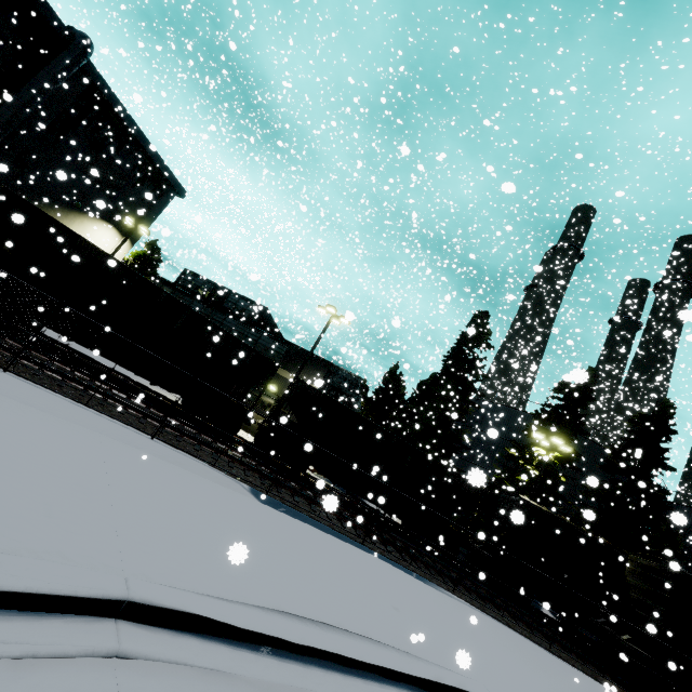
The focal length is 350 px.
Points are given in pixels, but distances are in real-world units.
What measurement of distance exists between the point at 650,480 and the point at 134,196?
150 feet

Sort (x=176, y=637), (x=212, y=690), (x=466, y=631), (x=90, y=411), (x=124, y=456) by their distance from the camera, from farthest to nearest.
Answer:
(x=90, y=411)
(x=466, y=631)
(x=124, y=456)
(x=176, y=637)
(x=212, y=690)

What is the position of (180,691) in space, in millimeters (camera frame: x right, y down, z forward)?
(-1534, 3192, 3197)

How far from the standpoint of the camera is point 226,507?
7723 mm

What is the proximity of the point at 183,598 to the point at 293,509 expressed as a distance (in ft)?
31.5

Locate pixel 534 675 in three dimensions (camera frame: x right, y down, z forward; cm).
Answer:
(468, 816, 858)

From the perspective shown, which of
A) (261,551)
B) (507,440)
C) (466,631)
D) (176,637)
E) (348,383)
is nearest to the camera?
(176,637)

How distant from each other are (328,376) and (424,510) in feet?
42.2

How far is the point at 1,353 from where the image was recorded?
9.70 m

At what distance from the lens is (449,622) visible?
28.9ft

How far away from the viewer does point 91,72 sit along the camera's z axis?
23047 mm

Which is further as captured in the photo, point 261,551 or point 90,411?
point 90,411

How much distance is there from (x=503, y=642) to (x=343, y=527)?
5735 millimetres

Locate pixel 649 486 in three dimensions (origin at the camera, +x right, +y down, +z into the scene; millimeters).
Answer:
(20462, 9447, 23344)

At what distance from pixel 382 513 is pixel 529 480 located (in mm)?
9962

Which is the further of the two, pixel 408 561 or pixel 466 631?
pixel 408 561

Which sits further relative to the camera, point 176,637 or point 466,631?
point 466,631

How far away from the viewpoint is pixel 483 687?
619 centimetres

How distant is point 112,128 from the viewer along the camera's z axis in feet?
86.3

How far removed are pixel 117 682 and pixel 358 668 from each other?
139 inches

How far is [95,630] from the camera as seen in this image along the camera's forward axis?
3.21m

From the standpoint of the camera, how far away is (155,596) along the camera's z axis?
12.3 feet

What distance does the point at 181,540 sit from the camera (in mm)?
5234
